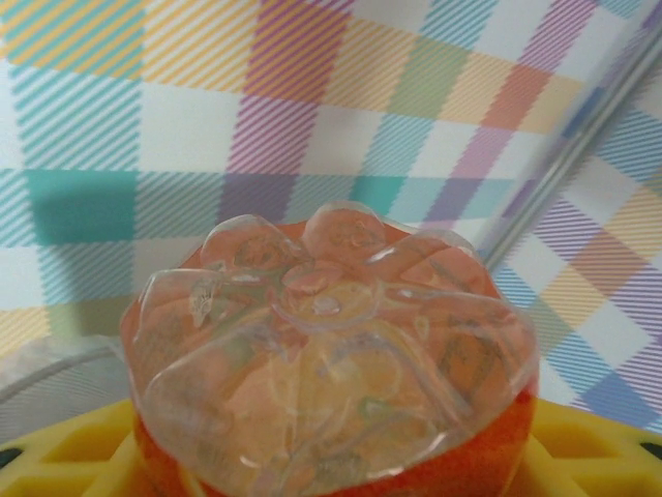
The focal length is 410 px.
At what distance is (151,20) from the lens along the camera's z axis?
309 mm

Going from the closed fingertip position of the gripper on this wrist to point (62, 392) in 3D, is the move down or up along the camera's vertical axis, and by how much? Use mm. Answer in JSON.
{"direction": "down", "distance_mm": 71}

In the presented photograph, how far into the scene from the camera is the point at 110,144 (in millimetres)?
358

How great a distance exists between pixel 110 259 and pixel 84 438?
0.42m

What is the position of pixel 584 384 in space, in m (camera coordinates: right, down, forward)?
(0.475, 0.246, 0.735)

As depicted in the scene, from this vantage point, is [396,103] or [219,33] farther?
[396,103]

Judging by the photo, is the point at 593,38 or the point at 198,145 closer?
the point at 198,145

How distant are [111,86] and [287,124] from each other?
0.17m

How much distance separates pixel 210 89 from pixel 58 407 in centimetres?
28.7

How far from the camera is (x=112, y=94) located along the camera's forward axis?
332 mm

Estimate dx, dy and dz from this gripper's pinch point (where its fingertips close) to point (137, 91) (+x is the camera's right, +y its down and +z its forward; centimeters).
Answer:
(-15.9, -16.8, 24.6)

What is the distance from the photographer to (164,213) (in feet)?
1.42

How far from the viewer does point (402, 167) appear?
556mm

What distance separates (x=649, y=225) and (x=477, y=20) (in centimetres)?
45.4

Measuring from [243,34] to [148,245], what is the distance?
0.24 metres

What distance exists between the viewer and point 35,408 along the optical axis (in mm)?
288

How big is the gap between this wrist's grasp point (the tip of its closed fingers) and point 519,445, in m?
0.04

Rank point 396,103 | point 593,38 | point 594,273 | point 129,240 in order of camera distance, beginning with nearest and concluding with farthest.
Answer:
point 129,240, point 396,103, point 593,38, point 594,273

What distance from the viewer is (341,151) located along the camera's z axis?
1.594 ft

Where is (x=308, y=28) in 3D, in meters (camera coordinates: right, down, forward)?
(-0.015, -0.201, 0.367)

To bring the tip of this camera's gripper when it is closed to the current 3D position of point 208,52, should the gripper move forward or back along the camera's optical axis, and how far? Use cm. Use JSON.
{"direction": "forward", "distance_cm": 25.0}

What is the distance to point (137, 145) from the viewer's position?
1.212 ft

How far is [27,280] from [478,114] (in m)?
0.57

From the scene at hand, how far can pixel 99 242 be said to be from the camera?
42.1 centimetres

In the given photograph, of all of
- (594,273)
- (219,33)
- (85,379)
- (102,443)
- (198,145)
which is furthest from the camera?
(594,273)

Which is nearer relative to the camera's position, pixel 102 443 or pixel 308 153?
pixel 102 443

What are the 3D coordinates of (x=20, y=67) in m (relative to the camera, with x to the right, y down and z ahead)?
(-0.222, -0.132, 0.293)
